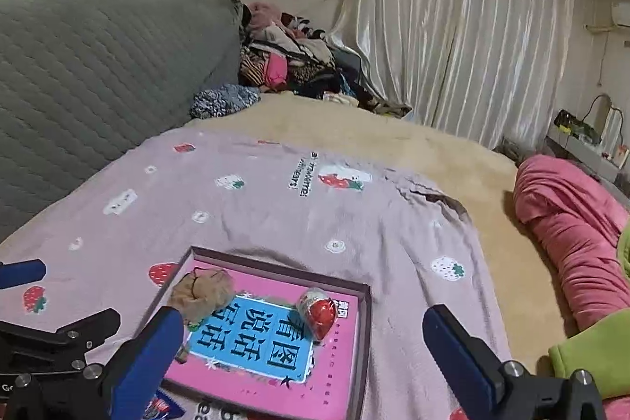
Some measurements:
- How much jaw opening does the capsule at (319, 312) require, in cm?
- 4.8 centimetres.
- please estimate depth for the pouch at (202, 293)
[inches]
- 15.0 inches.
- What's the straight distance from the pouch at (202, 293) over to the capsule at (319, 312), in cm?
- 16.4 centimetres.
